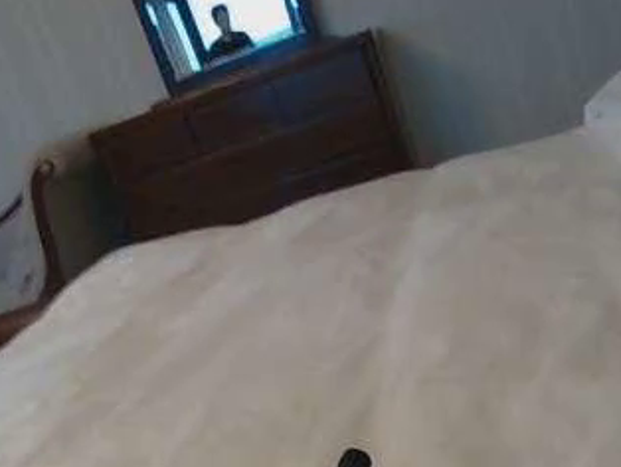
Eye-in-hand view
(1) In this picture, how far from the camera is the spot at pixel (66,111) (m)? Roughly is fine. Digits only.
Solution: 3.6
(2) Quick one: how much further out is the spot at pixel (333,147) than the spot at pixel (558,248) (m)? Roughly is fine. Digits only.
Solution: 2.2
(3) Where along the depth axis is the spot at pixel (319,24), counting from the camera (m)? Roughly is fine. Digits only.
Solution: 3.3
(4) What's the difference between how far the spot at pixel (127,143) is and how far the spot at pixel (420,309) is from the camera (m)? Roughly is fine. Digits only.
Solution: 2.4
